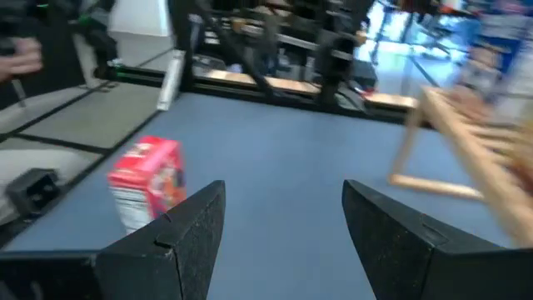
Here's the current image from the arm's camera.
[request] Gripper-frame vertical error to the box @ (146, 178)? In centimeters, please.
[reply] 6 down
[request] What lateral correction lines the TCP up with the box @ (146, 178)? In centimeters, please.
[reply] 13 to the left
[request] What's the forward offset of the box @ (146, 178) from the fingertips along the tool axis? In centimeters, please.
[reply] 14
